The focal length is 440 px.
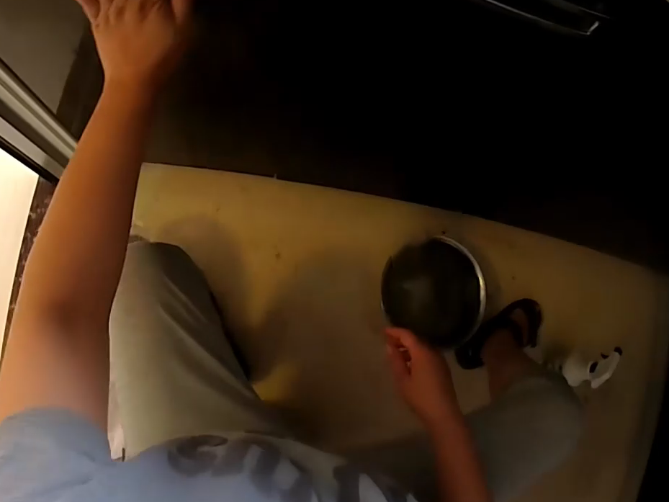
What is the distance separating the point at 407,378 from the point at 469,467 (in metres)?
0.125

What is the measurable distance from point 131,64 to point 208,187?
61.8 cm

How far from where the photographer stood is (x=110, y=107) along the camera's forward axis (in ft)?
0.993

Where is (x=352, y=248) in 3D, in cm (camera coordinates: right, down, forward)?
(3.8, -0.5, 92.3)

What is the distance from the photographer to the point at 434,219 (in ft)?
3.210

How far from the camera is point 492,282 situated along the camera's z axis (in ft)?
3.248

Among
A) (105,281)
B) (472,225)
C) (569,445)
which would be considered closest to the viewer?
(105,281)

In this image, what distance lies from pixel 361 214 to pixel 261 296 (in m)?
0.273

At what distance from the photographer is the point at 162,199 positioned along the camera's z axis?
2.923 feet

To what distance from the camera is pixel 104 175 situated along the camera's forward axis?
0.289m

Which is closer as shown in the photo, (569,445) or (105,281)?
(105,281)

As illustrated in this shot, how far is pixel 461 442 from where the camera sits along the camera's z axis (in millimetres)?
430

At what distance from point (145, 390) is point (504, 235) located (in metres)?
0.845

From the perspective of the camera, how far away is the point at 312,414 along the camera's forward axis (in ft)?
2.879

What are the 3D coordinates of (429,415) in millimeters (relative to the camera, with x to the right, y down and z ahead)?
(109, 170, 445)

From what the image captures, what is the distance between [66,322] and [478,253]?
0.901 meters

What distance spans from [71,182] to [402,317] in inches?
27.84

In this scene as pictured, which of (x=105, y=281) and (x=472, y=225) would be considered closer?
(x=105, y=281)

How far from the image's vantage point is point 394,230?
3.094ft

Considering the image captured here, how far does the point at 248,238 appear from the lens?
90.5 cm

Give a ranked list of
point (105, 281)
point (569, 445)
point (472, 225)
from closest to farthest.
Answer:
point (105, 281) → point (569, 445) → point (472, 225)

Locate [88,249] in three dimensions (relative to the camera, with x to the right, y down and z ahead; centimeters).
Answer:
(-16.8, -0.3, 27.1)
